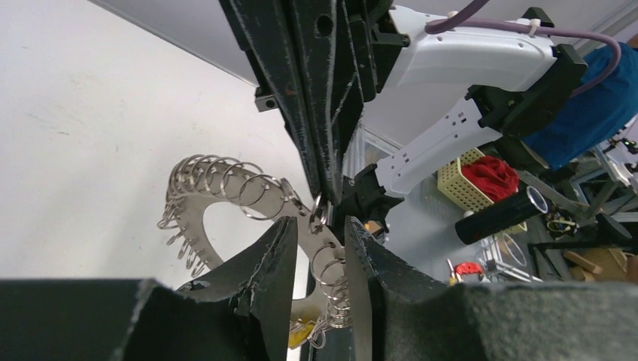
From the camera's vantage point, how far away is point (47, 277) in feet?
1.222

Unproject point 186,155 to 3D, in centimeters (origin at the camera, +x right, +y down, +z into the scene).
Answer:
(-22.9, -4.7, 54.9)

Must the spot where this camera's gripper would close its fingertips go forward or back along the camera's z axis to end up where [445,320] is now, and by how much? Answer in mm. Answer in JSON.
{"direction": "back", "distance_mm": 113}

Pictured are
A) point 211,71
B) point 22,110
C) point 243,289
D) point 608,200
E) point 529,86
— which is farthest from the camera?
point 608,200

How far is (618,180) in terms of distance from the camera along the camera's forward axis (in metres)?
2.379

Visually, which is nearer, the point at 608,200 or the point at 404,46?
the point at 404,46

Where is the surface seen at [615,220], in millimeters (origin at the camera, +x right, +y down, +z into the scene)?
(2367, 305, 2618)

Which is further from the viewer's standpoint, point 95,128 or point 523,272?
point 523,272

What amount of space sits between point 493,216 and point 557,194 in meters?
3.098

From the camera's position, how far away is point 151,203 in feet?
1.567

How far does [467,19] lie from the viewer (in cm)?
30.6

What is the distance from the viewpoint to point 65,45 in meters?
0.532

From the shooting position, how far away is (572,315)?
0.104 ft

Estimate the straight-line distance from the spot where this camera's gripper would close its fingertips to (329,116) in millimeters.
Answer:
53

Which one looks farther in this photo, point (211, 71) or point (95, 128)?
point (211, 71)

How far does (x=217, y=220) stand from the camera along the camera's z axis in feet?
1.706

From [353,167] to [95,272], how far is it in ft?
1.763

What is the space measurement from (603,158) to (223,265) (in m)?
3.247

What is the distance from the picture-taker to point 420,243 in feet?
2.531

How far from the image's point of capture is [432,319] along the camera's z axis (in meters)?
0.039

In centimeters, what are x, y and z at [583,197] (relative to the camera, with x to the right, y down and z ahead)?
(268.0, 14.7, 332.5)

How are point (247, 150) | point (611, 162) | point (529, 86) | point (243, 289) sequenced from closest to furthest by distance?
1. point (243, 289)
2. point (529, 86)
3. point (247, 150)
4. point (611, 162)

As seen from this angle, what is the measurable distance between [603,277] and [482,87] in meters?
3.773

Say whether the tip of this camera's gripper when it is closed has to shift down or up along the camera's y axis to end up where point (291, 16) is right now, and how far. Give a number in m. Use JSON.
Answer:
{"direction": "up", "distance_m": 0.097}

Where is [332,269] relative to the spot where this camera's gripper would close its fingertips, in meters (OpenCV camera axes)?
(0.006, 0.028, 0.025)

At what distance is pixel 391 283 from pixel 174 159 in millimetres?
530

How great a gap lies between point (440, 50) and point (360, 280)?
28.2cm
